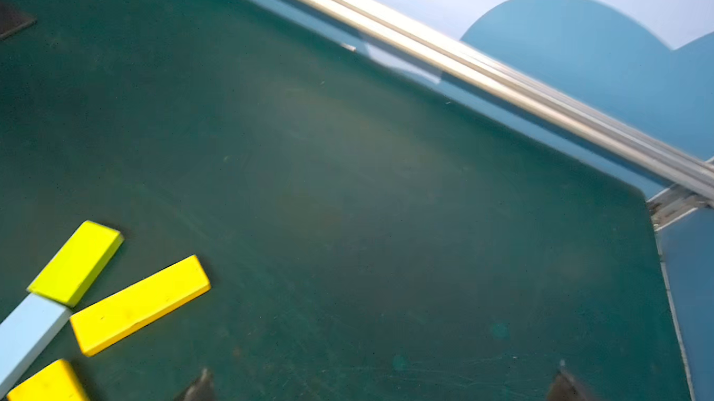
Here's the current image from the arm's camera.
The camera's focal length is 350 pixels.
(1) Is the slanted orange-yellow block @ x=106, y=321 small enough across to fit a 7.7 cm opening? Write 1 for yes and 0 for no.
Solution: 1
(2) please estimate depth for the slanted orange-yellow block @ x=106, y=321
Solution: About 27.7 cm
